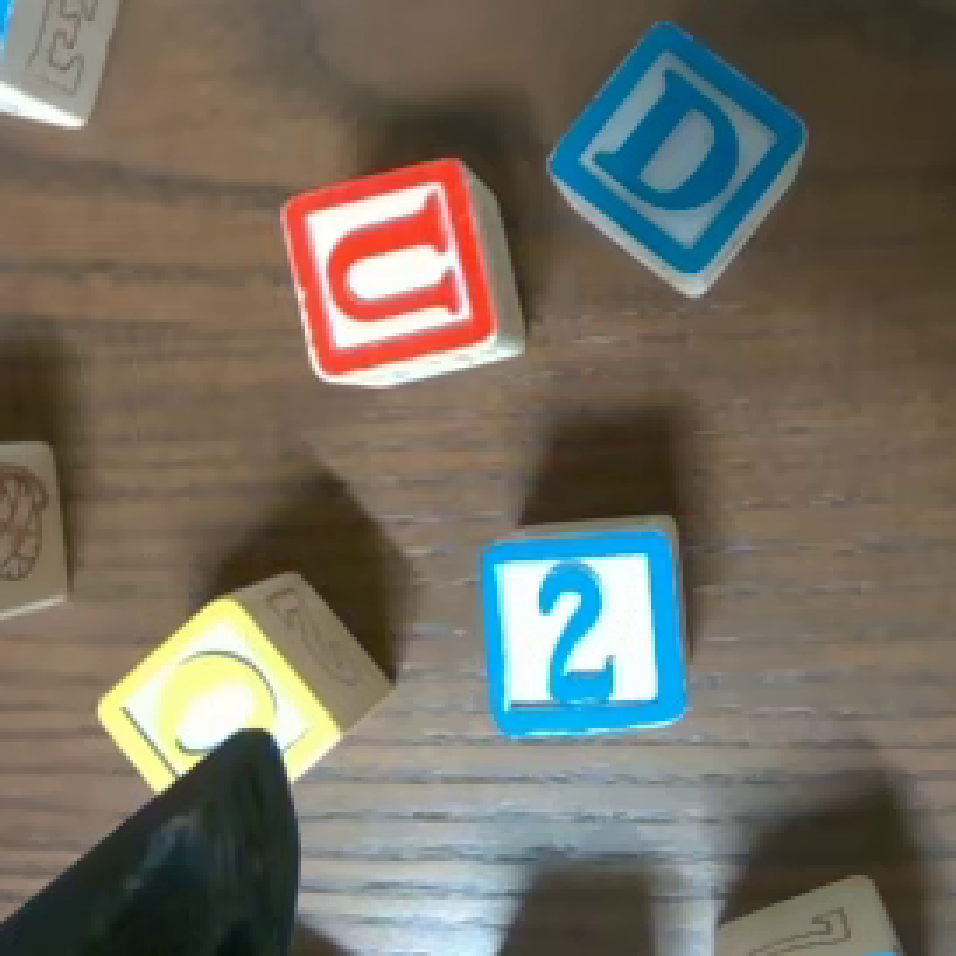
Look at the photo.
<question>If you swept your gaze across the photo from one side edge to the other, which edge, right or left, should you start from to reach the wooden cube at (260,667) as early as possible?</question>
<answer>Left.</answer>
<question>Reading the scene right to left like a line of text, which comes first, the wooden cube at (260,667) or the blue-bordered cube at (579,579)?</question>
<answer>The blue-bordered cube.</answer>
